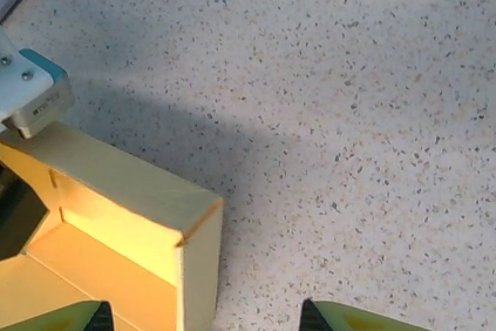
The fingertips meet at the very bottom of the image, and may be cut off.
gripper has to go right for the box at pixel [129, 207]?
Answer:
no
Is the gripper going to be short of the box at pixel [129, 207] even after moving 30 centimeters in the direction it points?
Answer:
no
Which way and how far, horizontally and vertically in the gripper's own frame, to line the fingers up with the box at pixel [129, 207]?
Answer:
3.8 centimeters left, then 5.6 centimeters down
